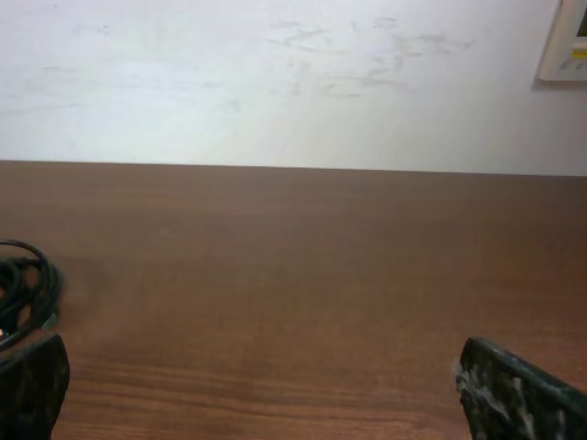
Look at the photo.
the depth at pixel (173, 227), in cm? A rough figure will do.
47 cm

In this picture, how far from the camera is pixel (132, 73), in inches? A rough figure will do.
22 in

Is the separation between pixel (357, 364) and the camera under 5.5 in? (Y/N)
N

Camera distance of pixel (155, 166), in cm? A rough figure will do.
62 cm

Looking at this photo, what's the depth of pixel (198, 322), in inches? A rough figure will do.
13 in

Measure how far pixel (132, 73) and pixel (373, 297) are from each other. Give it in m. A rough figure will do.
0.46 m

